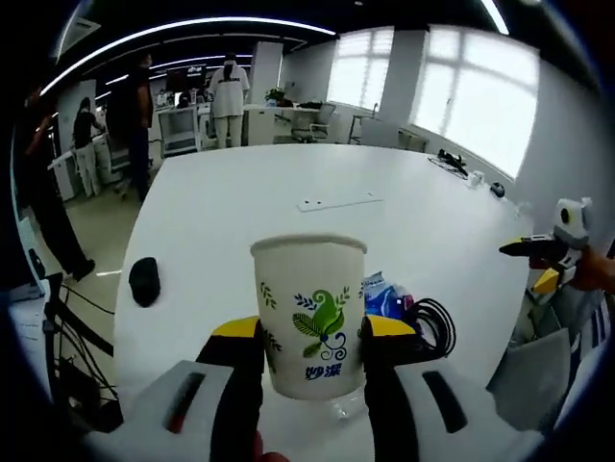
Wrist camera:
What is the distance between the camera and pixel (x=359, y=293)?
Maybe 96 millimetres.
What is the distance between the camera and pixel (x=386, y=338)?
Maybe 79 millimetres.
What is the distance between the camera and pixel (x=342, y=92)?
Maybe 3460 millimetres.
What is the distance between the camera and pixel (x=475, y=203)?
Maybe 811 millimetres.
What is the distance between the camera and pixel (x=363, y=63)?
Maybe 2734 millimetres.
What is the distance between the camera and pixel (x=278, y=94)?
Maybe 2894 millimetres.
